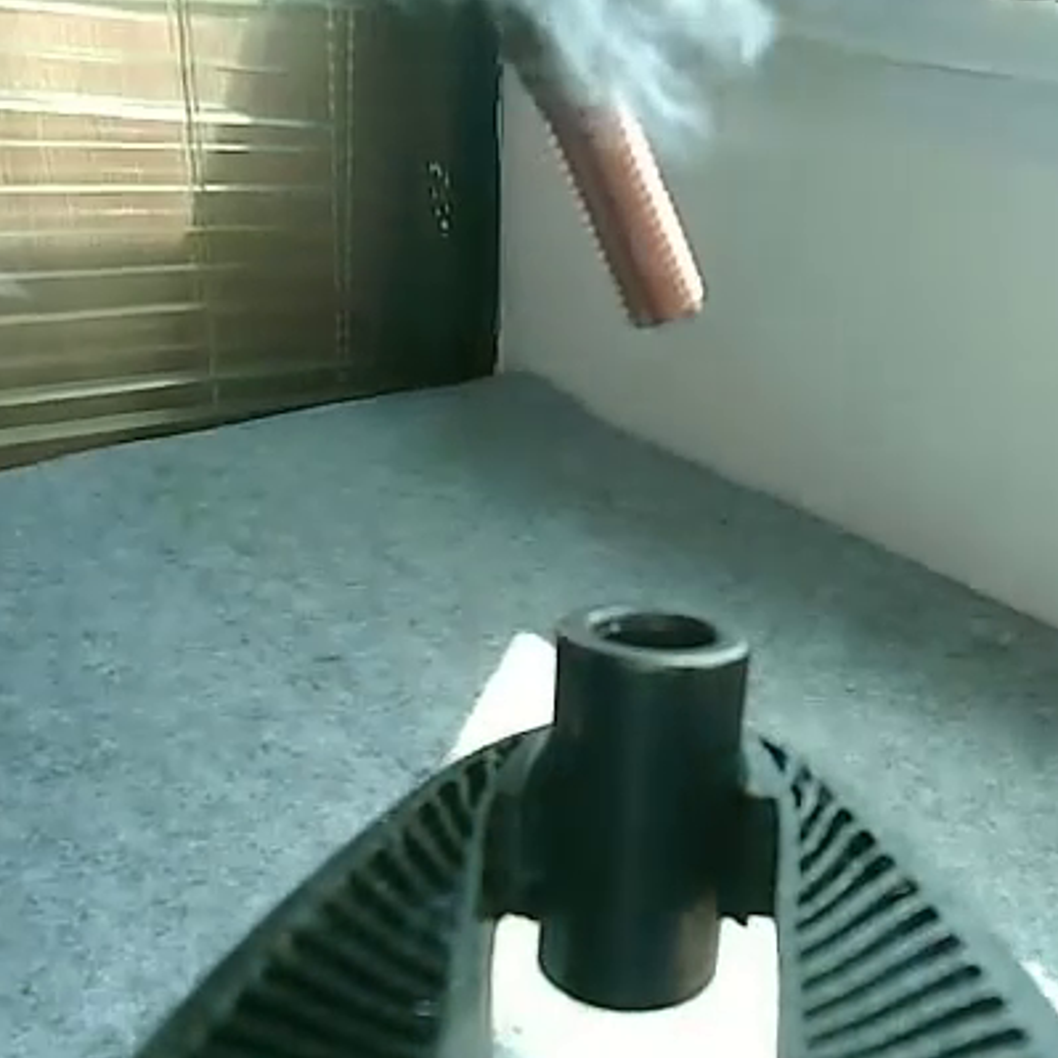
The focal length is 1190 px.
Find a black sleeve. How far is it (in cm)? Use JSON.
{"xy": [635, 799], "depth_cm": 10.9}
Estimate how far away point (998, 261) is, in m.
0.547
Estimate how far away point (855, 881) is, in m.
0.099
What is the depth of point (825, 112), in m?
0.596
